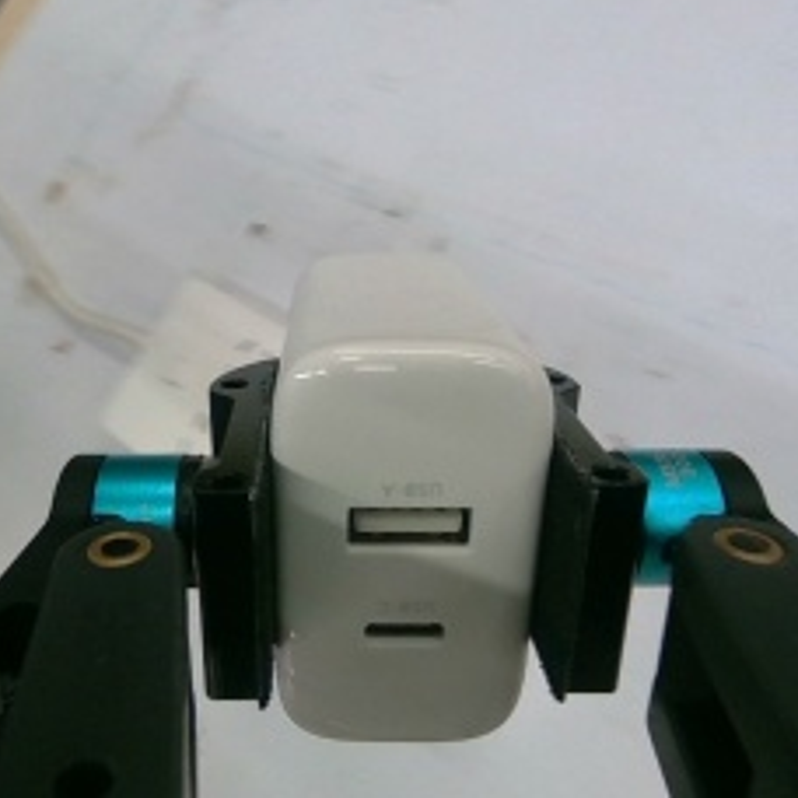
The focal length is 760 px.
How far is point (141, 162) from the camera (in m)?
0.460
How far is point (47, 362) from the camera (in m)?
0.442
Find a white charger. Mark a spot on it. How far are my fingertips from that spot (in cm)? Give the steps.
Where the fingertips would meet: at (367, 421), depth ≈ 11.2 cm
White charger: at (414, 404), depth ≈ 8.2 cm
Forward = object depth - fingertip depth = 8.2 - 11.2 = -3.0 cm
Right of the fingertips ≈ 0.3 cm
Down from the fingertips ≈ -0.4 cm
Total distance = √(forward² + right² + down²) = √((-3.0)² + 0.3² + (-0.4)²) = 3.0 cm
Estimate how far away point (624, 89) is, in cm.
33.2
